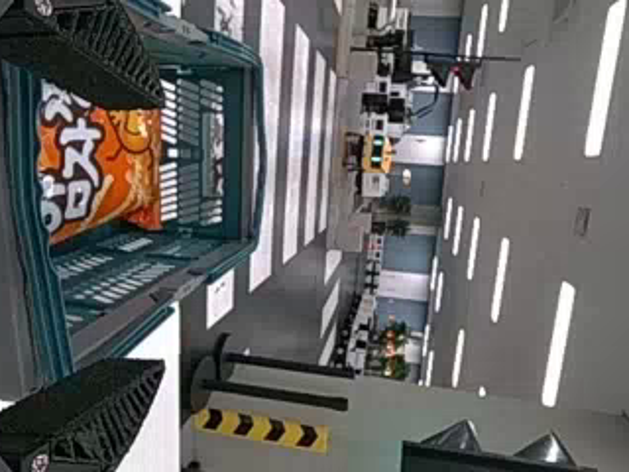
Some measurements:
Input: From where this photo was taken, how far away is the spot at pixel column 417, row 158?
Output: 1293.5cm
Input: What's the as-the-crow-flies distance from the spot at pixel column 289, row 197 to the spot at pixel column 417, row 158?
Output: 962.5cm
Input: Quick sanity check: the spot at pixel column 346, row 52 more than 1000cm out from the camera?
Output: nope
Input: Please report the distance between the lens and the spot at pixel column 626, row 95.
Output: 317.8cm
